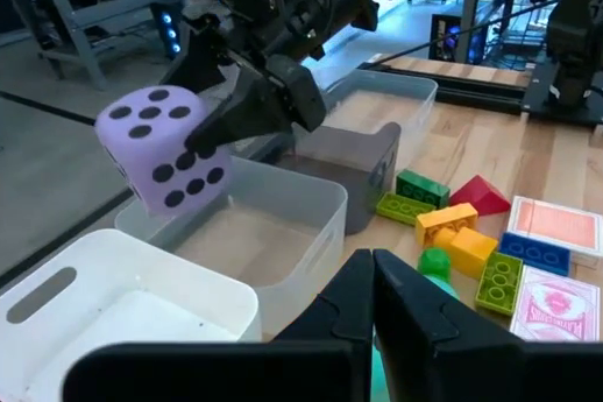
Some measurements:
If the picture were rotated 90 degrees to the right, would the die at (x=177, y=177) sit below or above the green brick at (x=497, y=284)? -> above
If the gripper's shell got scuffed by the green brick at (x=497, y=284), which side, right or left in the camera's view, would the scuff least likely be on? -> left
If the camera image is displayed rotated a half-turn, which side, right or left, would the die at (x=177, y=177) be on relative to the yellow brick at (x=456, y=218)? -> right
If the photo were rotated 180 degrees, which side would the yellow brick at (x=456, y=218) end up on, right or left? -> left
